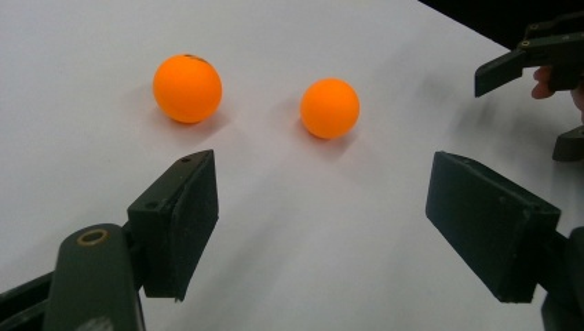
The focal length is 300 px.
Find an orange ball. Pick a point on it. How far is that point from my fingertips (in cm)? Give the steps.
Where the fingertips would meet: at (319, 182), depth ≈ 11.2 cm
Orange ball: at (188, 90), depth ≈ 16.8 cm
Ahead = object depth − fingertip depth = 16.8 − 11.2 = 5.6 cm
Right of the fingertips ≈ -6.9 cm
Down from the fingertips ≈ -4.9 cm
Straight-line distance = √(ahead² + right² + down²) = √(5.6² + (-6.9)² + (-4.9)²) = 10.1 cm
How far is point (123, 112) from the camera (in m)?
0.184
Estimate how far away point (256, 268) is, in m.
0.150
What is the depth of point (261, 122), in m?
0.208
